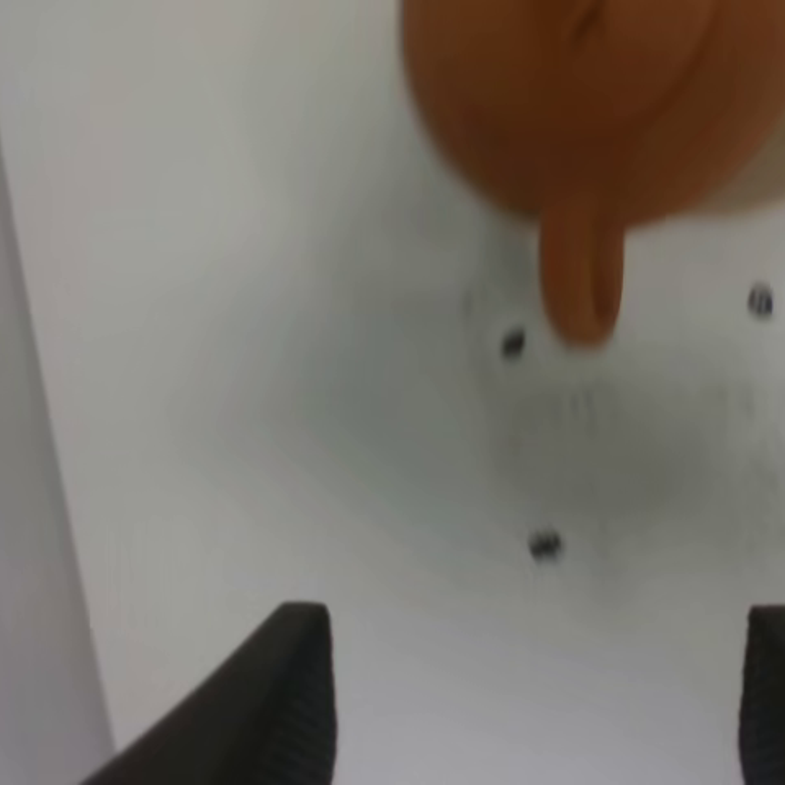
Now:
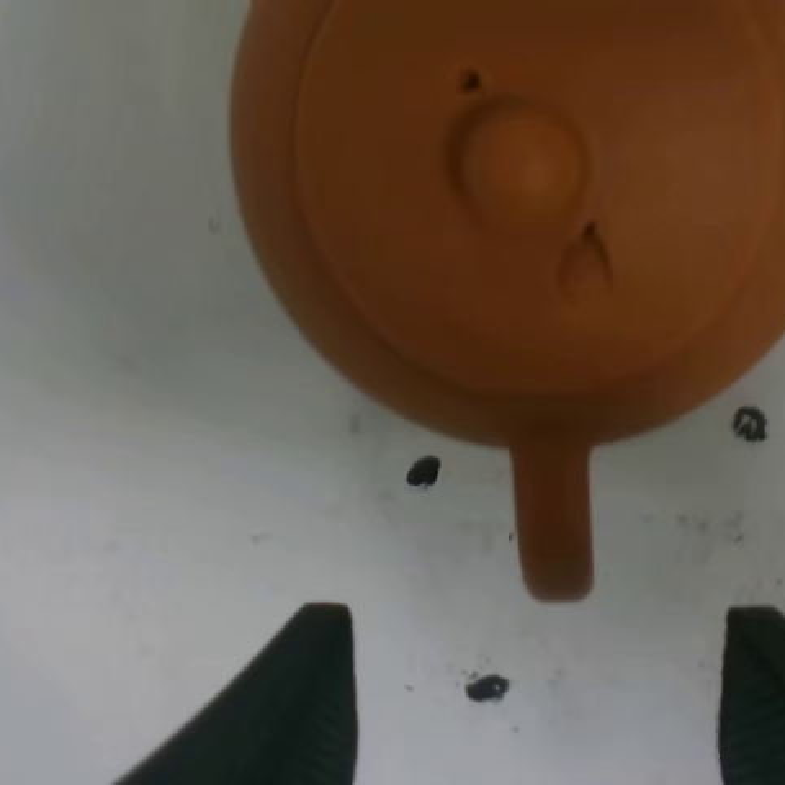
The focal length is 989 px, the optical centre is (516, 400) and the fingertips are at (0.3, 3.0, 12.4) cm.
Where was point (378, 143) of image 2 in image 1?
out of view
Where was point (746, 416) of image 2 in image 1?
[759, 292]
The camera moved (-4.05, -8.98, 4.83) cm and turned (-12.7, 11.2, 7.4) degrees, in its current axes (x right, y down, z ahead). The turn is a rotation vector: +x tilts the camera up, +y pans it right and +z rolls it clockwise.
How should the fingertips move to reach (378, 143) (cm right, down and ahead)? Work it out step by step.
Same point in image 1: out of view, so can't triangulate
Depth by eye ≈ 12.0 cm
Right of the camera = (x - centre x) × depth / focal length = (378 - 516) × 12.0 / 989 = -1.7 cm
Down from the camera = (y - centre y) × depth / focal length = (143 - 400) × 12.0 / 989 = -3.1 cm
Offset = (right, down, depth) - fingertips = (-1.7, -3.1, 12.0) - (0.3, 3.0, 12.4) = (-2.0, -6.1, -0.4) cm
Between the fingers? no
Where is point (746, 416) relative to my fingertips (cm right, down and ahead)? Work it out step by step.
Same point in image 1: (759, 292)
Lens distortion: small
Without the rotation = (759, 292) rotated by (12.7, -11.2, -7.4) degrees = (538, 48)
Shift in y = 48 - 416 = -368 px
Pixels from centre = 48 - 400 = -352 px
Depth = (focal length × move down - pixels from centre × move ahead) / shift = (989 × (-8.98) - (-352) × 4.83) / (-368) = (-8881.22 - (-1700.16)) / (-368) = -7181.06 / (-368) = 19.5 cm
Right of the camera = (x - centre x) × depth / focal length = (746 - 516) × 19.5 / 989 = 4.5 cm
Down from the camera = (y - centre y) × depth / focal length = (416 - 400) × 19.5 / 989 = 0.3 cm
Offset = (right, down, depth) - fingertips = (4.5, 0.3, 19.5) - (0.3, 3.0, 12.4) = (4.2, -2.7, 7.1) cm
Between the fingers? no
